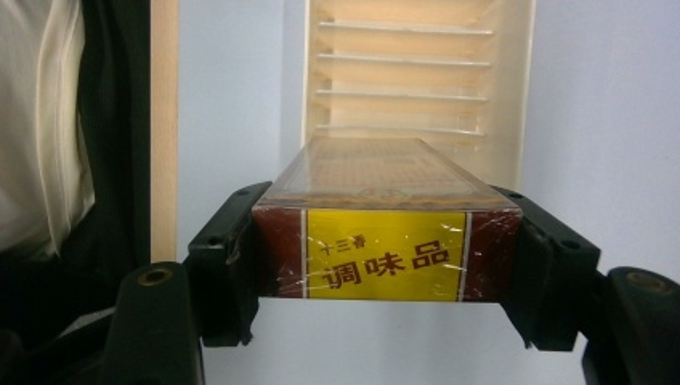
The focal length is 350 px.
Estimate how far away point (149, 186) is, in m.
0.356
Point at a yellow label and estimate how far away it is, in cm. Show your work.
Position in the image: (384, 254)
Endpoints: (306, 253), (461, 257)
Size in pixels = sqrt((461 - 306)^2 + (257 - 253)^2) = 155 px
Physical size: about 3.0 cm
Distance from the camera = focal length * physical size / size in pixels = 350 * 3.0 / 155 = 6.8 cm
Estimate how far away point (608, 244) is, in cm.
31.7
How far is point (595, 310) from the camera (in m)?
0.065
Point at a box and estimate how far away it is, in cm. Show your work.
Position in the image: (385, 228)
Endpoints: (254, 216), (518, 222)
Size in pixels = sqrt((518 - 254)^2 + (222 - 216)^2) = 264 px
Physical size: about 5.2 cm
Distance from the camera = focal length * physical size / size in pixels = 350 * 5.2 / 264 = 6.9 cm
